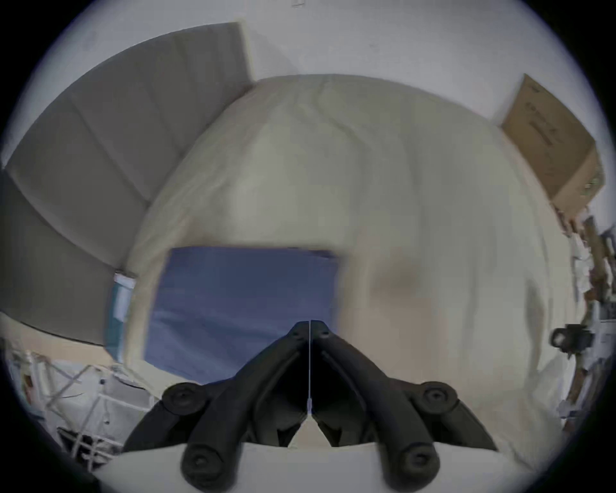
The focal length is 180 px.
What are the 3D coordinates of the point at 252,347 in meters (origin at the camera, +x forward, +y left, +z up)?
(0.177, 0.061, -0.110)

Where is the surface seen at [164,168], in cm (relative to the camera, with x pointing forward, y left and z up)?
(32.1, 34.4, 18.9)

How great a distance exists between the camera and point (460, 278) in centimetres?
20.3

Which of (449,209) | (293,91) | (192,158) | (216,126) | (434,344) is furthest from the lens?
(293,91)

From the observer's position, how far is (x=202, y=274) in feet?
0.70

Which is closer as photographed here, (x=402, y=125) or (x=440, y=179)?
(x=440, y=179)

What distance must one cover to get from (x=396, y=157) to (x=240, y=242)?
30.9cm

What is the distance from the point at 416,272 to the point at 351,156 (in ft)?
0.72

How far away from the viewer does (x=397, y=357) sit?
0.560 feet

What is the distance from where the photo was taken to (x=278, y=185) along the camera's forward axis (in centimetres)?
26.8

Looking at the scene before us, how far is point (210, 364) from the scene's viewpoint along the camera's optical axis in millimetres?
166

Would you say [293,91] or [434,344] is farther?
[293,91]

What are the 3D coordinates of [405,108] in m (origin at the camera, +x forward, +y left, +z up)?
(0.394, -0.294, 0.417)

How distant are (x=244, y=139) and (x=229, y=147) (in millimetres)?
36

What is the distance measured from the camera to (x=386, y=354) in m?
0.17

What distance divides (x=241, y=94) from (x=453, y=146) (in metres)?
0.70

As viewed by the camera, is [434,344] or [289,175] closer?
[434,344]

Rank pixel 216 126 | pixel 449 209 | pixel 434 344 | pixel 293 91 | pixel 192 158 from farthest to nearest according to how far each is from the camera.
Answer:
pixel 293 91 → pixel 216 126 → pixel 192 158 → pixel 449 209 → pixel 434 344

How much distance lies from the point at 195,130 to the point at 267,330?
53.8 cm

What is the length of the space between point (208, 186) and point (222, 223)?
0.09 meters

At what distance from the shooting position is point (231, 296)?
20.0 centimetres

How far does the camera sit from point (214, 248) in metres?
0.23

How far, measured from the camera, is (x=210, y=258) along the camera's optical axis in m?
0.22
